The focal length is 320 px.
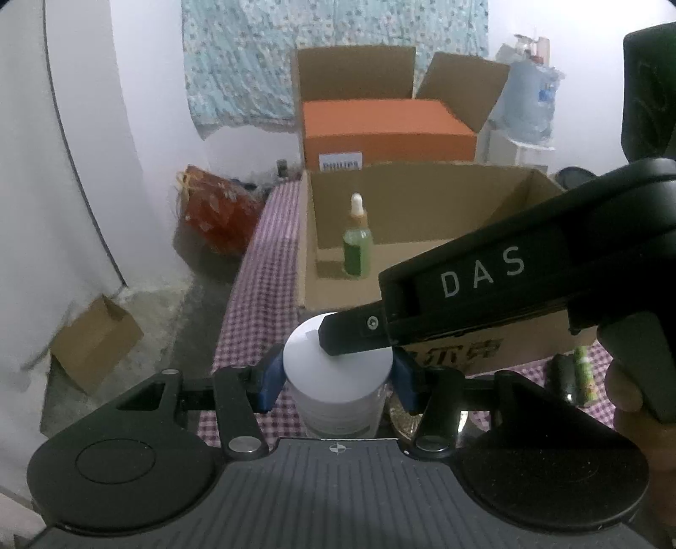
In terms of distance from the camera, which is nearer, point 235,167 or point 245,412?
point 245,412

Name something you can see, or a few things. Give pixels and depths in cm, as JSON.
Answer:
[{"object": "checkered tablecloth", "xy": [262, 270], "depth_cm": 38.4}, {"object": "open cardboard box", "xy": [422, 186], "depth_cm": 35.5}, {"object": "white jar", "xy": [336, 373], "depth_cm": 11.5}, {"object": "red bag", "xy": [215, 211], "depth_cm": 91.7}, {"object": "green dropper bottle", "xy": [357, 245], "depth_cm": 32.6}]

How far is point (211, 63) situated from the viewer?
3.346 feet

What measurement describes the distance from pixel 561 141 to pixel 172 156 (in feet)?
6.406

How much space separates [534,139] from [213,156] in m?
1.482

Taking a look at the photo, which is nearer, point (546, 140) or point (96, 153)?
point (96, 153)

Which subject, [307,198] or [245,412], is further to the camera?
[307,198]

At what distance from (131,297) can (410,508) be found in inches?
49.12

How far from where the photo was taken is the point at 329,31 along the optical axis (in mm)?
993

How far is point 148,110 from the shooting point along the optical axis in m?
0.762

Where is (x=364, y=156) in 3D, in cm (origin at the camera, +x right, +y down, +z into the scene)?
(5.4, -26.7, 66.4)

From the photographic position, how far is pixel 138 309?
0.958m

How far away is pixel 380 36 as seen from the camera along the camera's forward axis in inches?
40.39

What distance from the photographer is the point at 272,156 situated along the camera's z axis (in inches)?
52.77

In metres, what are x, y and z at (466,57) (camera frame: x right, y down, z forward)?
(0.359, -0.626, 0.685)

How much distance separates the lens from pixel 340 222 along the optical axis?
0.377 metres

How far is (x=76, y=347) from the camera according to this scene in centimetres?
77.9

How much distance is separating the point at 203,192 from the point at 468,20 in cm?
133.0
